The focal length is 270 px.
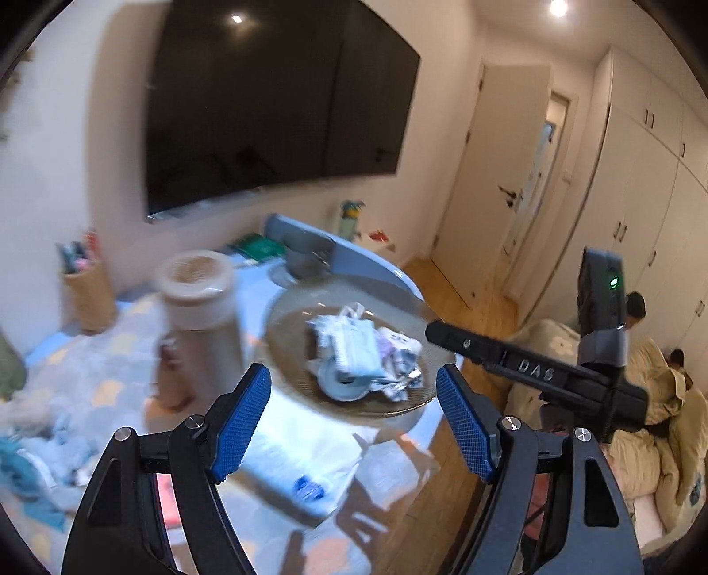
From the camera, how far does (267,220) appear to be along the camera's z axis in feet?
2.082

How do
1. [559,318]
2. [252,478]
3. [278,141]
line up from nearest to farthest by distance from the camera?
[252,478] → [278,141] → [559,318]

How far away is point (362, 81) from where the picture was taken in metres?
0.570

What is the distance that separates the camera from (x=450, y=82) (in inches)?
48.02

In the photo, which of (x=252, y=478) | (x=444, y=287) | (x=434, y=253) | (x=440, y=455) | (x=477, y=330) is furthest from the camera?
(x=434, y=253)

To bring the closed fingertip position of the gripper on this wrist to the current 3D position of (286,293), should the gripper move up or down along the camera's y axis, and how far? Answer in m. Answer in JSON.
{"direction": "up", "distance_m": 0.037}

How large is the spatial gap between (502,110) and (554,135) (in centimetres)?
170.2

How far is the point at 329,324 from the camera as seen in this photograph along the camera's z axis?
388 millimetres

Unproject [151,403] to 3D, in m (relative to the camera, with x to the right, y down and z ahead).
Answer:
(-0.252, 0.136, 0.255)

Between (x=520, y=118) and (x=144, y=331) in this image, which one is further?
(x=520, y=118)

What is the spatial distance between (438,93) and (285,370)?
1.630 metres

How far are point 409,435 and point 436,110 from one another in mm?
1644

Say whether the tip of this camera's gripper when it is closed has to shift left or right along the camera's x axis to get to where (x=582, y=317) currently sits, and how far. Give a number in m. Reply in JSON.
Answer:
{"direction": "right", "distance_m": 0.196}

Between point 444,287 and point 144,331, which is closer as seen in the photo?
point 144,331

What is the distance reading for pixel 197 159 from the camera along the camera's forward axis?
1.133 ft

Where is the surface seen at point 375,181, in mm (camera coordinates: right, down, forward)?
(106, -500, 1122)

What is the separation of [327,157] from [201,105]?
37.9 centimetres

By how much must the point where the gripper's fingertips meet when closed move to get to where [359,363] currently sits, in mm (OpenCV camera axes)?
(10, 43, 170)

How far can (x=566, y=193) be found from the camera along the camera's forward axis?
1.591 m

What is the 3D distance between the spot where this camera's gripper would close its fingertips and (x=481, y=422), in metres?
0.071

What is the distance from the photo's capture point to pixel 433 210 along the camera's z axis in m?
2.201

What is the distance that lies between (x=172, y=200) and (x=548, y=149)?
390.3cm

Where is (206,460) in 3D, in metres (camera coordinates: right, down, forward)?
(-0.041, 0.047, 0.059)

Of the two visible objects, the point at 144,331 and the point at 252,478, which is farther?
the point at 144,331

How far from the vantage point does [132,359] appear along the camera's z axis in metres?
0.292

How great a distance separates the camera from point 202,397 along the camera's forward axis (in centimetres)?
22.4

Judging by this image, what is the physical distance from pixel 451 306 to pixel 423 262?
66.1 cm
